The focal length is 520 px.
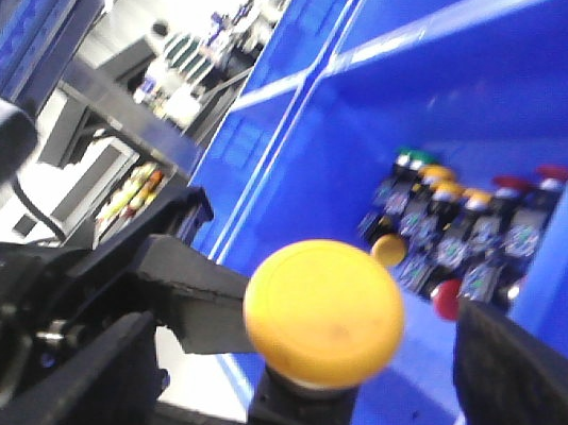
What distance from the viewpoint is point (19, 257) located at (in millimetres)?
167

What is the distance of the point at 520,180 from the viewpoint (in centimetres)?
41.7

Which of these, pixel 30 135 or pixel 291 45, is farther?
pixel 291 45

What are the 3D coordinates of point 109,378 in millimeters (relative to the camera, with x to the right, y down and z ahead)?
(-30, 29, 92)

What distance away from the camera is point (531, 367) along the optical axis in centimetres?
8.5

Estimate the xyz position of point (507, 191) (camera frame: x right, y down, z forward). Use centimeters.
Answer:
(18.0, -1.7, 41.6)

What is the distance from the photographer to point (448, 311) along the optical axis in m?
0.430

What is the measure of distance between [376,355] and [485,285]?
32.2 centimetres

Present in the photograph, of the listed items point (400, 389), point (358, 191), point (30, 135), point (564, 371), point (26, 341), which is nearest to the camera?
point (564, 371)

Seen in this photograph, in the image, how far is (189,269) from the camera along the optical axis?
177 millimetres

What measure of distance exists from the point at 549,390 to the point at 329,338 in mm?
44

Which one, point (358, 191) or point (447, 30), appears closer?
point (447, 30)

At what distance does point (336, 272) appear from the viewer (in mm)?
121

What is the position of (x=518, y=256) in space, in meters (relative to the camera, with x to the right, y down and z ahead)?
(0.176, 0.033, 0.388)

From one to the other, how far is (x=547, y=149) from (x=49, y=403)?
45.1 cm

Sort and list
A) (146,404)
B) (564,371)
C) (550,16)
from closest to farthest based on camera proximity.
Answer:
(564,371), (146,404), (550,16)

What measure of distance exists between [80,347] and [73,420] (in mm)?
83

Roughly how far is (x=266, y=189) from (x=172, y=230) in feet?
1.275

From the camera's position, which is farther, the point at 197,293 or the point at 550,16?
the point at 550,16

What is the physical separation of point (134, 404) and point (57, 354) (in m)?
0.065

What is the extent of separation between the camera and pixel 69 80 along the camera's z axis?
0.916m

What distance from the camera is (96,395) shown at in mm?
88

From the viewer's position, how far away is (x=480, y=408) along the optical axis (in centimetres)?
10.2
